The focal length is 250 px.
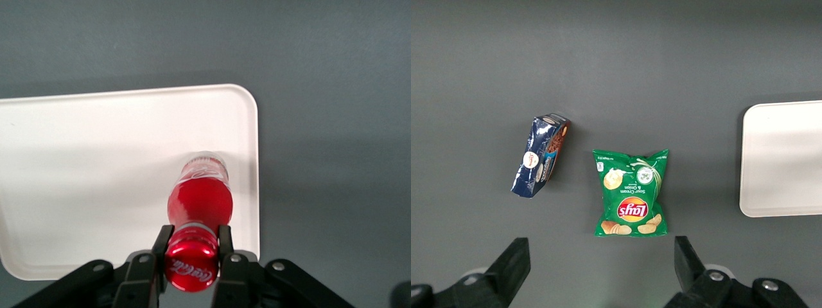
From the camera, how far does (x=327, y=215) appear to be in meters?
0.337

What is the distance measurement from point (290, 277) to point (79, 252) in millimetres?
359

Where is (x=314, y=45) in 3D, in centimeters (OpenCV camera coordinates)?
(12.7, -13.0, 29.3)

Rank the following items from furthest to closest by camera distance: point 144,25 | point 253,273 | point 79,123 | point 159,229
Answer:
1. point 159,229
2. point 79,123
3. point 144,25
4. point 253,273

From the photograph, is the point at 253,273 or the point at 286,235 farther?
the point at 286,235

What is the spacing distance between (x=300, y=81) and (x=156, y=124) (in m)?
0.188

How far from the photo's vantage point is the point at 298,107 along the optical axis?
31.0 centimetres

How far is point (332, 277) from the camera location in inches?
14.03

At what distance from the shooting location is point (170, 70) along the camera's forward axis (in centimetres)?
30.5

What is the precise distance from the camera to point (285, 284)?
92mm

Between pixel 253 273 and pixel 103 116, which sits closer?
pixel 253 273

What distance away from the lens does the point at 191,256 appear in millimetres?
123

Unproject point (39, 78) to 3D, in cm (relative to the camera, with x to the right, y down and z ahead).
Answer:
(-21.5, -9.7, 31.2)

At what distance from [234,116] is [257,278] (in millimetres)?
234

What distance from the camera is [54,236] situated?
1.167 feet

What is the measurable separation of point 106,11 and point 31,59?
11.3 cm

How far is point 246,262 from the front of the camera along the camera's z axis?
104 millimetres

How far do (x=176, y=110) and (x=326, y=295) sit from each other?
26.4 centimetres

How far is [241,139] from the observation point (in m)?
0.319

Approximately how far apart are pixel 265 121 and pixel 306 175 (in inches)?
3.63

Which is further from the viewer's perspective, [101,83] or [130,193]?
[130,193]

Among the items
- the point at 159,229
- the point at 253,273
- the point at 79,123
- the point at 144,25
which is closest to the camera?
the point at 253,273

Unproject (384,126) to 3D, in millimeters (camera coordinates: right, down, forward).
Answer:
(223, -35, 310)
